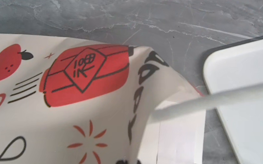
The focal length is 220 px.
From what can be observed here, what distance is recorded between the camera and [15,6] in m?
0.368

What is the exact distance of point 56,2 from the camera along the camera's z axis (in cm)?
37.0

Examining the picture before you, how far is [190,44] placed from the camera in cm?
33.4

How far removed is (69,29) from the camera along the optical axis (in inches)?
13.70

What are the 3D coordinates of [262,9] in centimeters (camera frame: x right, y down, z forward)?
(21.7, -11.5, 35.7)

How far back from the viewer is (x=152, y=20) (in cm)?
35.2

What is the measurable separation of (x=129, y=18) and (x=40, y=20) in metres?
0.147

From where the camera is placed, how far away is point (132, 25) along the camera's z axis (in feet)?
1.145

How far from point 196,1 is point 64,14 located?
0.729 ft

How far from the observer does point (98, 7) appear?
365 millimetres

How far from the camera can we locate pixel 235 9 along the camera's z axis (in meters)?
0.357

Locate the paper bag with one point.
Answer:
(16,113)

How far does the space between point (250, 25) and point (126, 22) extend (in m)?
0.197

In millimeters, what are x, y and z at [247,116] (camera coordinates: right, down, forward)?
(145, 38, 290)
